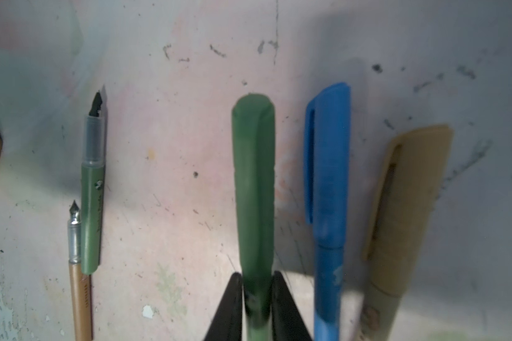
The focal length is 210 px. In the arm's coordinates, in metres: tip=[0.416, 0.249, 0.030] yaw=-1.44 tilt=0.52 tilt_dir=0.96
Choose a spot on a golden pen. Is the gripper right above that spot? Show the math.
Golden pen: at (424, 168)
Where the gripper would land: (252, 281)
Offset right in the image ~ 0.059 m
Offset up in the image ~ 0.052 m
Image right, in the arm's axes = (cos(yaw), sin(yaw)) = (cos(-1.44), sin(-1.44)) = (0.130, -0.991)
Image up, in the arm's axes = (-sin(yaw), cos(yaw)) = (0.991, 0.130)
Move = offset right * image right + offset up * image up = 0.059 * (0.130, -0.991) + 0.052 * (0.991, 0.130) = (0.059, -0.052) m
Goal = tip + move = (0.416, 0.249) + (0.059, -0.052) = (0.475, 0.197) m
Length of the move = sqrt(0.059**2 + (-0.052)**2) = 0.079 m
Lined up (within 0.02 m)? 0.079 >= 0.02, so no
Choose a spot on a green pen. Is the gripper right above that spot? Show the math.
Green pen: at (93, 153)
Where the gripper would land: (252, 281)
Offset right in the image ~ -0.114 m
Offset up in the image ~ 0.049 m
Image right, in the arm's axes = (cos(yaw), sin(yaw)) = (cos(-1.44), sin(-1.44)) = (0.130, -0.991)
Image up, in the arm's axes = (-sin(yaw), cos(yaw)) = (0.991, 0.130)
Move = offset right * image right + offset up * image up = -0.114 * (0.130, -0.991) + 0.049 * (0.991, 0.130) = (0.034, 0.119) m
Goal = tip + move = (0.416, 0.249) + (0.034, 0.119) = (0.450, 0.368) m
Length of the move = sqrt(0.034**2 + 0.119**2) = 0.124 m
Lined up (within 0.02 m)? 0.124 >= 0.02, so no
